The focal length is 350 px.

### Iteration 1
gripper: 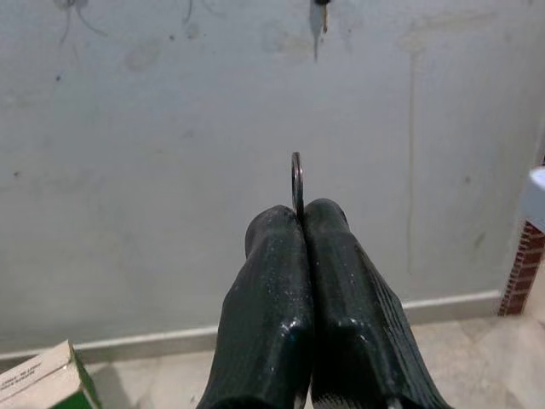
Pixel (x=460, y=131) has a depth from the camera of 776mm.
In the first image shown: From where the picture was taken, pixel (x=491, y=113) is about 768mm away.

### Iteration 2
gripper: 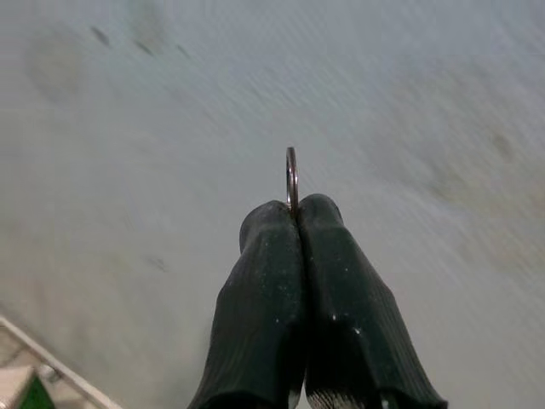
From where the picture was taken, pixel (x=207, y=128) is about 195mm away.
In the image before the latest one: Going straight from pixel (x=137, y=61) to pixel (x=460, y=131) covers 714mm.
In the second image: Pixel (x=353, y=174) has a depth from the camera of 159mm.
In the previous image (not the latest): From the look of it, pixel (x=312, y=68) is 695mm from the camera.
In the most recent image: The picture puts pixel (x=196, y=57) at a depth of 176mm.
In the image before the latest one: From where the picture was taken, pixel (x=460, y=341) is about 940mm away.
